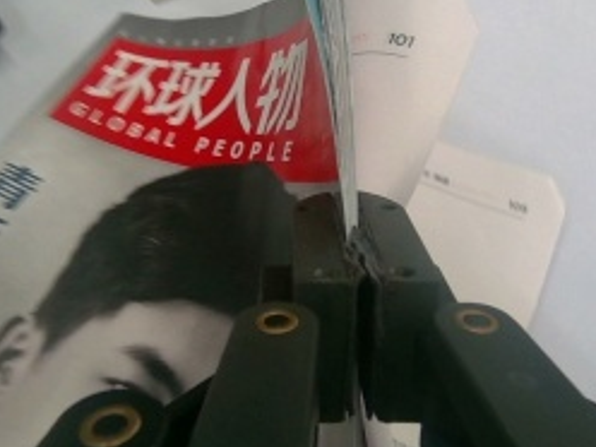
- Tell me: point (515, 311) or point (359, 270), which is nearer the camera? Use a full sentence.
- When point (515, 311) and point (359, 270) are compared by distance to the camera, the closer is point (359, 270).
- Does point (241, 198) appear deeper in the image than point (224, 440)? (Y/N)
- Y
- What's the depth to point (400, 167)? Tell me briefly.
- The distance from the camera to point (400, 167) is 167 mm.
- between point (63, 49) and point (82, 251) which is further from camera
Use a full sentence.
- Between point (63, 49) and point (82, 251), the object deeper in the scene is point (63, 49).
